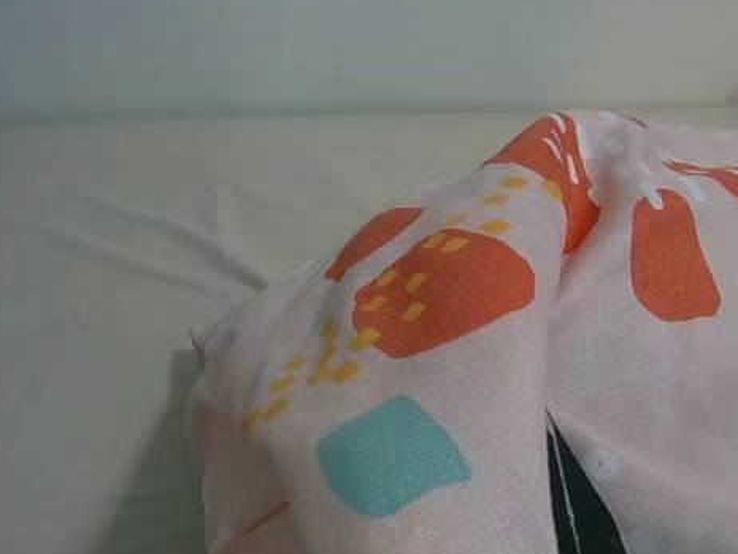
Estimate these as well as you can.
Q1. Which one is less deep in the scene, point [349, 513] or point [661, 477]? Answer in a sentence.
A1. That's point [349, 513].

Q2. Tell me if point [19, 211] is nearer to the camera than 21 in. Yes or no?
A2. No.

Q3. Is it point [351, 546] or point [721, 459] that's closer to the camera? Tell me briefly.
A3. point [351, 546]

